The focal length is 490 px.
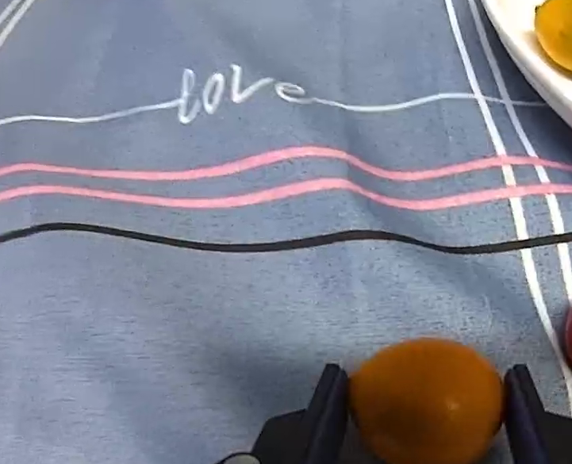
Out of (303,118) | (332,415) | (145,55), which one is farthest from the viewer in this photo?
(145,55)

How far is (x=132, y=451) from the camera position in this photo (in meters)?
0.138

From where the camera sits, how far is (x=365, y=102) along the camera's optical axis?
0.197 metres

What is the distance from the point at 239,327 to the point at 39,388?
0.262 ft

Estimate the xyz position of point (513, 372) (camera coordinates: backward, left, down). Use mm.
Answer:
(-102, -52, 33)

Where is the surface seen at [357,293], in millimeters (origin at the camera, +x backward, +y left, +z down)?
(-153, -22, 19)

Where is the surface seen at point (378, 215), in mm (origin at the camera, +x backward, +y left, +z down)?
(-165, -32, -6)

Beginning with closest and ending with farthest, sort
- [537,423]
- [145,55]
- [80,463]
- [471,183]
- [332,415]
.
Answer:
[537,423] < [332,415] < [80,463] < [471,183] < [145,55]

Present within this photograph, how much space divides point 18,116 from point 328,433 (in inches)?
9.03

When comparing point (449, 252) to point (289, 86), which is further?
point (289, 86)

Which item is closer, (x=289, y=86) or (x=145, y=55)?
(x=289, y=86)

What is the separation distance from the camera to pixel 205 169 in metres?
0.189

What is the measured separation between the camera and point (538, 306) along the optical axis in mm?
142

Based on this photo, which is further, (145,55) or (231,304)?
(145,55)

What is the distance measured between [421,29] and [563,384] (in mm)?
175

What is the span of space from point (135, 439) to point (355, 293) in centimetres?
8.6

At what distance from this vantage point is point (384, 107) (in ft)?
0.637

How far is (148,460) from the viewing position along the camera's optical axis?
0.135 meters

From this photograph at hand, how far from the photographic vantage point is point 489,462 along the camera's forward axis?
120 millimetres

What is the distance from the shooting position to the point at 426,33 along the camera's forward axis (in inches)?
8.52

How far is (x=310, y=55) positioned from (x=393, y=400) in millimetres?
167

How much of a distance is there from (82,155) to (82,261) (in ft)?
0.185

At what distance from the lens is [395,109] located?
193 millimetres
